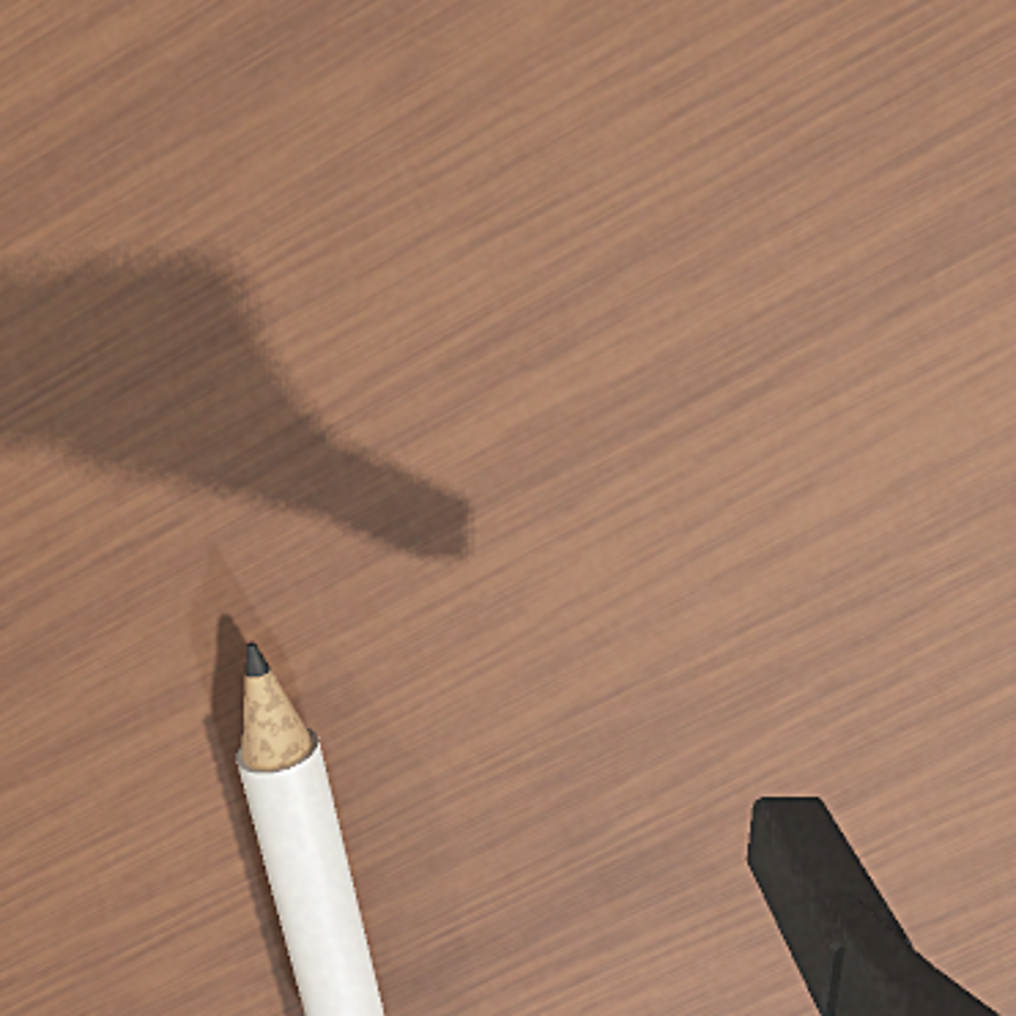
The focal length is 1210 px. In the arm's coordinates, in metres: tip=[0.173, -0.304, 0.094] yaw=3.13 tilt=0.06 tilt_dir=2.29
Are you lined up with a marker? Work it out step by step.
Marker: pixel (310, 880)
Spot straight below the gripper: (332, 621)
Gap right in the picture ≈ -0.004 m
Gap up in the picture ≈ -0.041 m
Picture right, in the arm's axes = (cos(yaw), sin(yaw)) = (cos(3.13), sin(3.13)) = (-1.000, 0.012)
Picture up, in the arm's axes = (-sin(yaw), cos(yaw)) = (-0.012, -1.000)
Move = gap right * picture right + gap up * picture up = -0.004 * (-1.000, 0.012) + (-0.041) * (-0.012, -1.000) = (0.004, 0.041) m
Target = tip + move = (0.173, -0.304) + (0.004, 0.041) = (0.177, -0.263) m
Length of the move = sqrt(0.004^2 + 0.041^2) = 0.041 m
Lined up (within 0.02 m)? 0.041 >= 0.02, so no
